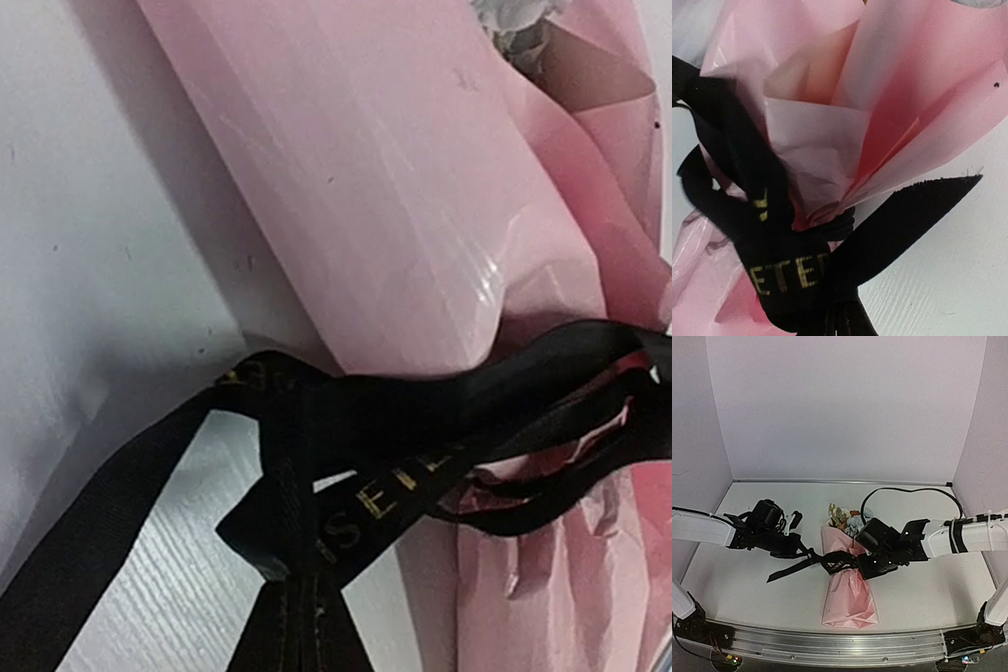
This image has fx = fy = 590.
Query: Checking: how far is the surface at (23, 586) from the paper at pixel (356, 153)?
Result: 136 mm.
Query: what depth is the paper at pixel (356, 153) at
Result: 124 mm.
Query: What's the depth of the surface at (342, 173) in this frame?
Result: 126 mm.
